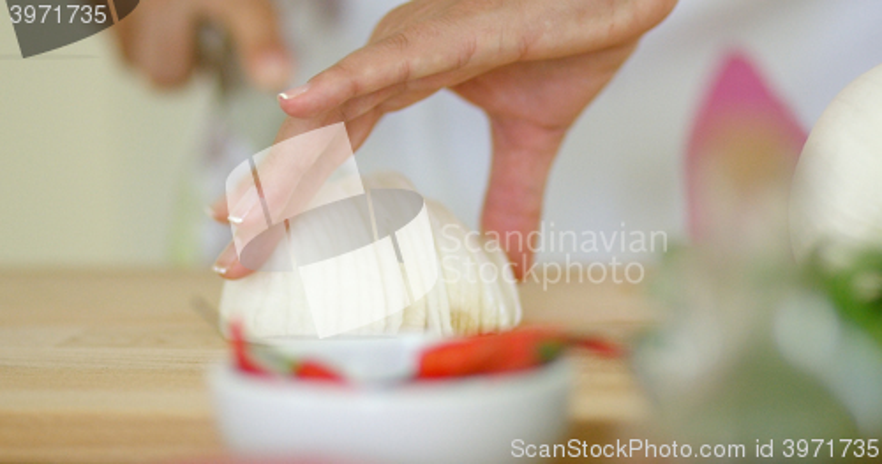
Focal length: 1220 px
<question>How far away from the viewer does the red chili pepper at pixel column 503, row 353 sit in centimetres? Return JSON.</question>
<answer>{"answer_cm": 37.2}</answer>
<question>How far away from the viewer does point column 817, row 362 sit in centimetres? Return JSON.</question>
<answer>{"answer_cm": 32.5}</answer>
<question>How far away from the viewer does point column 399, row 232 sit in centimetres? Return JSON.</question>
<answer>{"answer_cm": 54.0}</answer>
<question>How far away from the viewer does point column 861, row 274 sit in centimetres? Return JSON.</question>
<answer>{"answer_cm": 32.6}</answer>
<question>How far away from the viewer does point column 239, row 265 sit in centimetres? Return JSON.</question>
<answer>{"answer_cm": 53.4}</answer>
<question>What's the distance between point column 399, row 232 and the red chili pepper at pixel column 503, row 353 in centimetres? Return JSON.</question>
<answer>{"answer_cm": 17.6}</answer>
